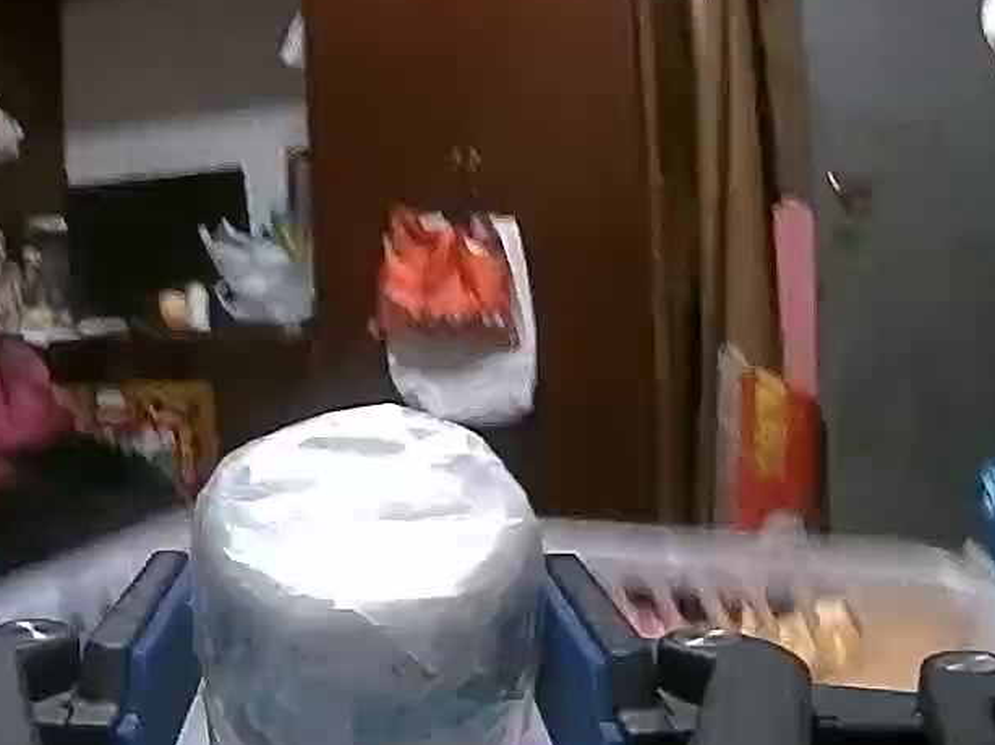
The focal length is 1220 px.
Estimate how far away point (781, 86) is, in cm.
269.0
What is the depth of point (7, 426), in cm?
152.8
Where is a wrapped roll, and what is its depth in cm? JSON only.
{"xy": [362, 671], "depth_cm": 12.6}
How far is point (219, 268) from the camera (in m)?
3.016
